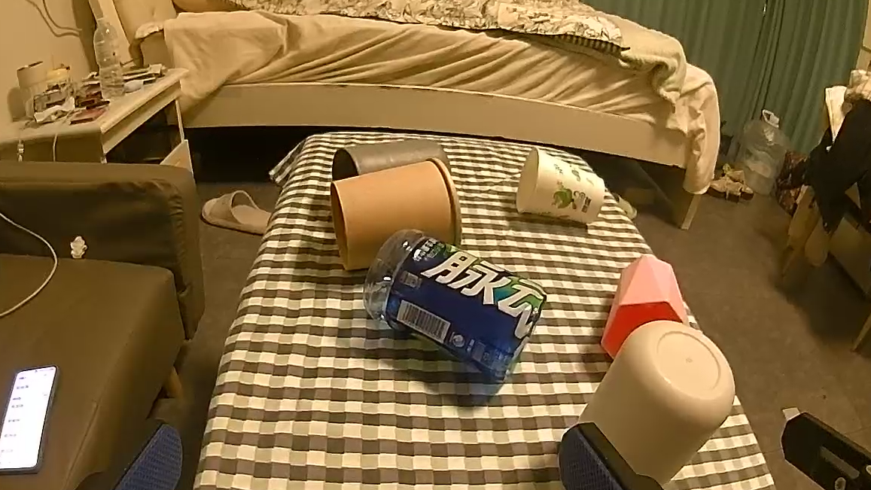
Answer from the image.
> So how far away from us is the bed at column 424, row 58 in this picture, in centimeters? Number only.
118.2
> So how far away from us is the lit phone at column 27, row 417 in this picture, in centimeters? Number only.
44.6
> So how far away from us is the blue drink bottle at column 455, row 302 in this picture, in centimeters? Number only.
27.0
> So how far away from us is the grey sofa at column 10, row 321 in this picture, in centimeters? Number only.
57.2
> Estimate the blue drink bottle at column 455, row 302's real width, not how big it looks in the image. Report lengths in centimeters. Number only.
6.0
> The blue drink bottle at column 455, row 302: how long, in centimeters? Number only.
10.7
